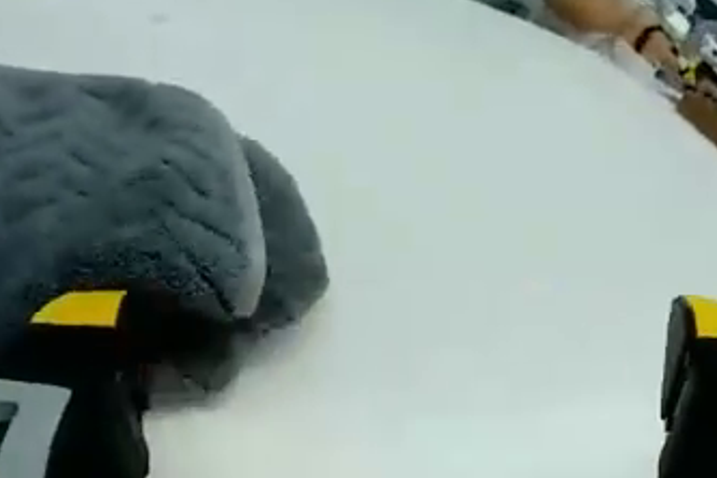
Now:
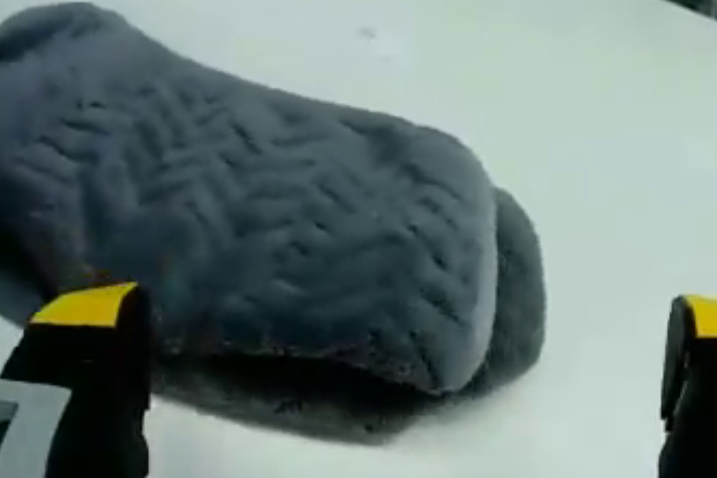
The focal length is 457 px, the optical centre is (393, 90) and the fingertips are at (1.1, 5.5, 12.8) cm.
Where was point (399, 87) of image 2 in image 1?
[178, 71]
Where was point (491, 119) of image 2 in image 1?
[272, 105]
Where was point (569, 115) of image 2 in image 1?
[358, 102]
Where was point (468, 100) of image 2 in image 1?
[249, 85]
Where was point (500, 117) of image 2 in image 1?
[282, 103]
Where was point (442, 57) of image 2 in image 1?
[228, 42]
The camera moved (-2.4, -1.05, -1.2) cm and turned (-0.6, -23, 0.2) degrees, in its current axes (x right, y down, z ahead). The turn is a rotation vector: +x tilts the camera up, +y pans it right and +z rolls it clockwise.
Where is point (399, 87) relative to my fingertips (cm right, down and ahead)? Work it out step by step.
In image 1: (178, 71)
Lens distortion: too large to triangulate
Depth by eye ≈ 32.4 cm
Right of the camera = (x − centre x) × depth ÷ focal length = (399 − 393) × 32.4 ÷ 457 = 0.4 cm
Down from the camera = (y − centre y) × depth ÷ focal length = (87 − 90) × 32.4 ÷ 457 = -0.2 cm
Offset = (right, down, depth) − fingertips = (0.4, -0.2, 32.4) − (1.1, 5.5, 12.8) = (-0.7, -5.7, 19.6) cm
Between the fingers? no
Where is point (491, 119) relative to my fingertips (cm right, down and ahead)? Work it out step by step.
In image 1: (272, 105)
Lens distortion: too large to triangulate
Depth by eye ≈ 30.9 cm
Right of the camera ≈ 6.8 cm
Down from the camera ≈ 2.0 cm
Offset = (right, down, depth) − fingertips = (6.8, 2.0, 30.9) − (1.1, 5.5, 12.8) = (5.7, -3.5, 18.1) cm
Between the fingers? no
